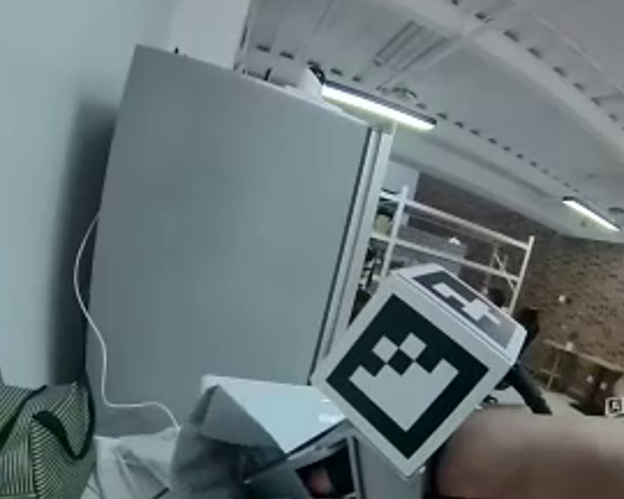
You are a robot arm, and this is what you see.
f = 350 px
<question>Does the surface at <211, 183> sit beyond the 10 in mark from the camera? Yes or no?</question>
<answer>Yes.</answer>
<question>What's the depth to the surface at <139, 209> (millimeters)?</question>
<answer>618 mm from the camera.</answer>
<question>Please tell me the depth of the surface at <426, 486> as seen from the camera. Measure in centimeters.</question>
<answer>Somewhere near 13.7 cm.</answer>
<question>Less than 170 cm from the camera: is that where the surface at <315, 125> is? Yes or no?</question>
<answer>Yes.</answer>
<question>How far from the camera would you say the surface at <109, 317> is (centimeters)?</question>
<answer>The surface at <109, 317> sits about 59.0 cm away.</answer>
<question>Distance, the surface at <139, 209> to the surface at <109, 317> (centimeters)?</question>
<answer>~21.2 cm</answer>
